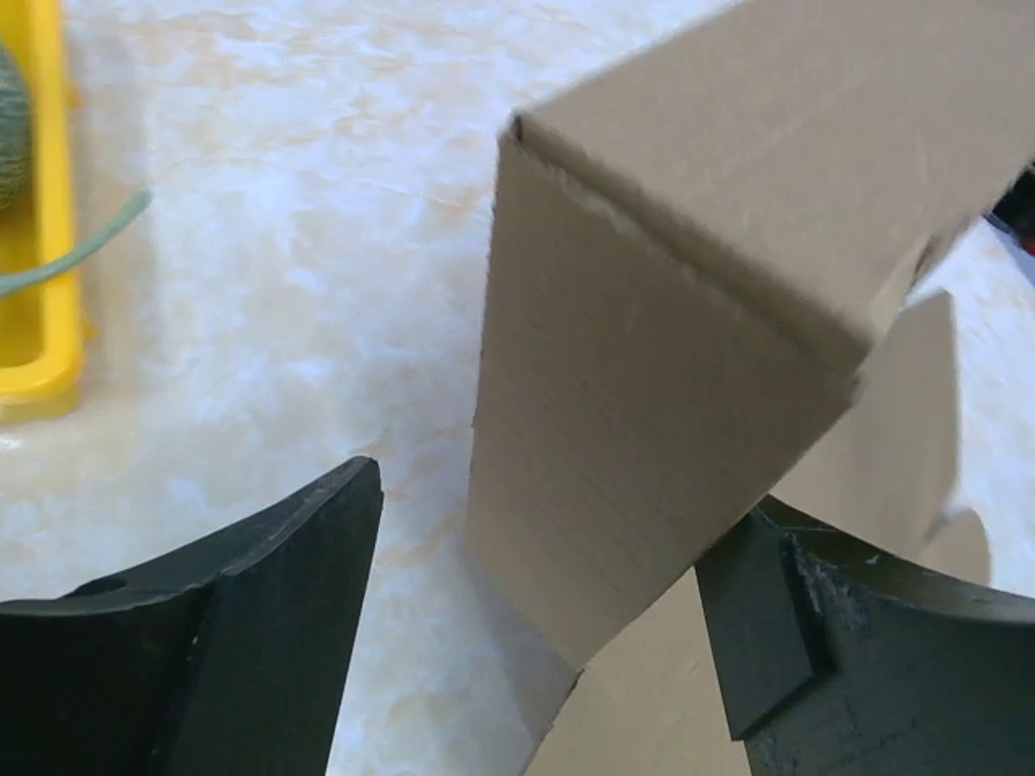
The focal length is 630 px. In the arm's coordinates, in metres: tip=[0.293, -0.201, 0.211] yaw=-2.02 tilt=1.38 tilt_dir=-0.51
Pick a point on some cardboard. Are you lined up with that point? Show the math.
Cardboard: pixel (723, 210)
Where the gripper would land, going straight down: (529, 470)
Error right in the picture ≈ -0.002 m
Error up in the picture ≈ 0.004 m
Picture right, in the arm's axes = (cos(yaw), sin(yaw)) = (cos(-2.02), sin(-2.02)) = (-0.434, -0.901)
Picture up, in the arm's axes = (-sin(yaw), cos(yaw)) = (0.901, -0.434)
Move = error right × picture right + error up × picture up = -0.002 × (-0.434, -0.901) + 0.004 × (0.901, -0.434) = (0.004, 0.000) m
Target = tip + move = (0.293, -0.201) + (0.004, 0.000) = (0.297, -0.201) m
Distance to move = √(0.004² + 0.000²) = 0.004 m
Lined up (within 0.02 m)? 0.004 < 0.02, so yes
